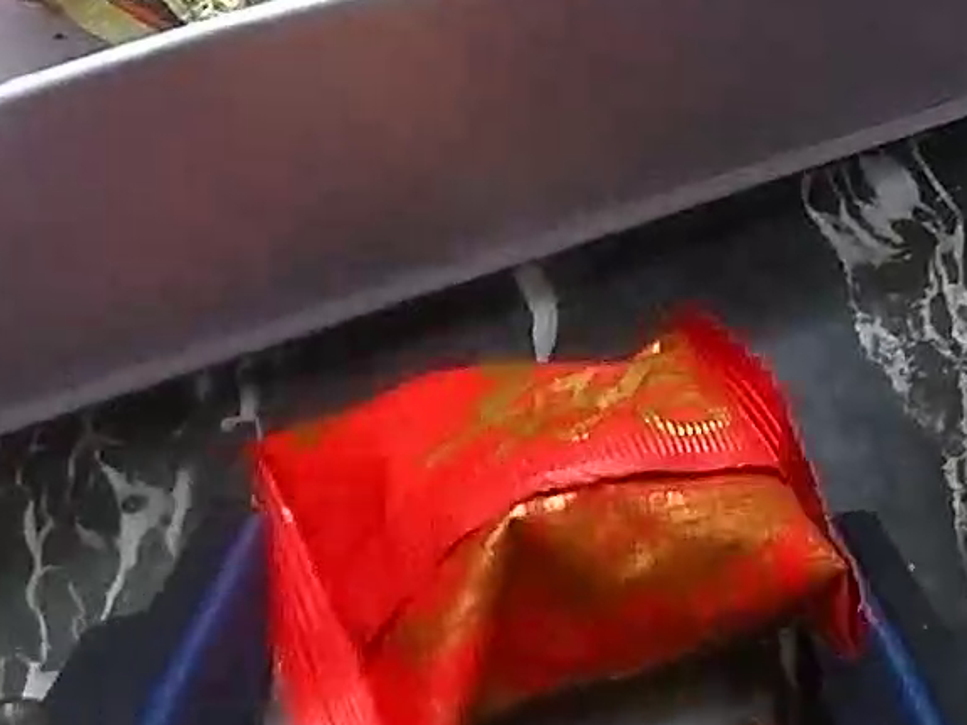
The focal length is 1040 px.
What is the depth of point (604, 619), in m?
0.098
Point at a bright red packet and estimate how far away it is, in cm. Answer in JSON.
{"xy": [485, 539], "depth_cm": 9.5}
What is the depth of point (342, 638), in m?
0.099
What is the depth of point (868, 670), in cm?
9.1
